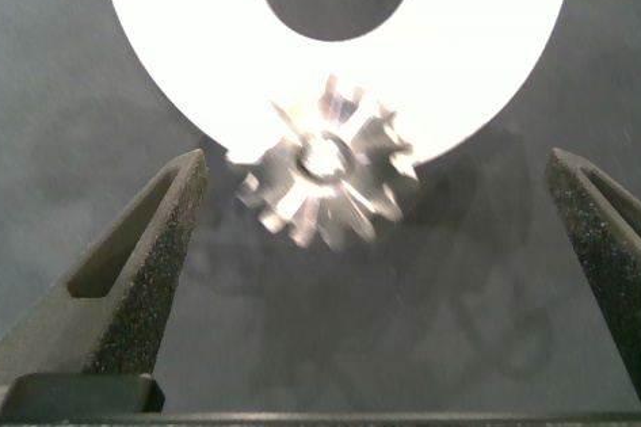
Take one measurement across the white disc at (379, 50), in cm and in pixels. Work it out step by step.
Actual size ≈ 12.7 cm
Opposite edges: (136, 50), (541, 50)
Apparent size = 541 - 136 = 405 px
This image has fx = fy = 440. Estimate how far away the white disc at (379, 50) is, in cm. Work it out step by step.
Distance from the camera = focal length * actual size / apparent size = 440 * 12.7 / 405 = 13.8 cm
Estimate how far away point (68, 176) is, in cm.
16.0
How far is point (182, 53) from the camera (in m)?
0.138
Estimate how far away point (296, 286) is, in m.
0.173
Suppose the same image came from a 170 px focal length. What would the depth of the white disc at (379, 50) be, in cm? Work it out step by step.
Distance from the camera = focal length * actual size / apparent size = 170 * 12.7 / 405 = 5.3 cm
